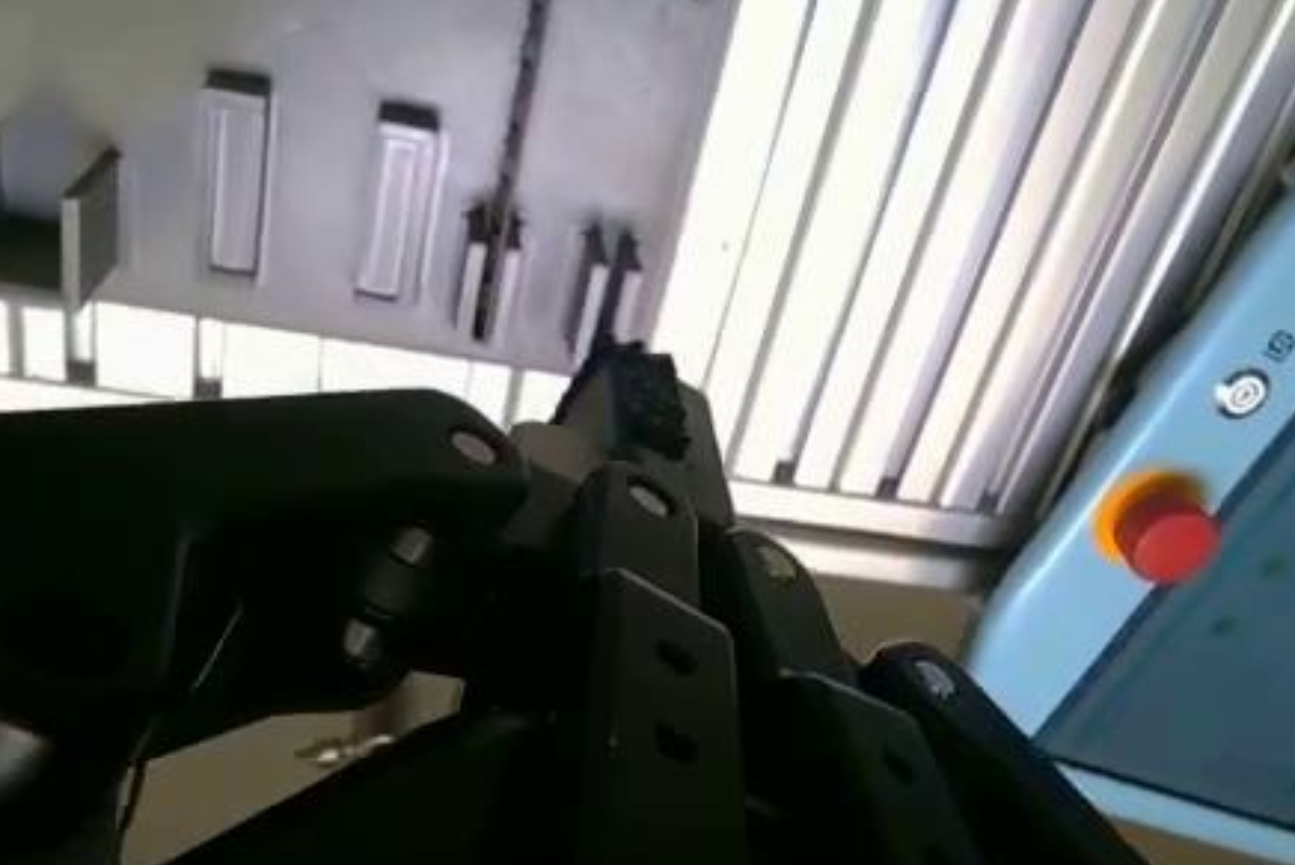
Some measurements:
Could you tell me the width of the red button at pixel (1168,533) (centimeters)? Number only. 3.0
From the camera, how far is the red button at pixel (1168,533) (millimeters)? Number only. 368
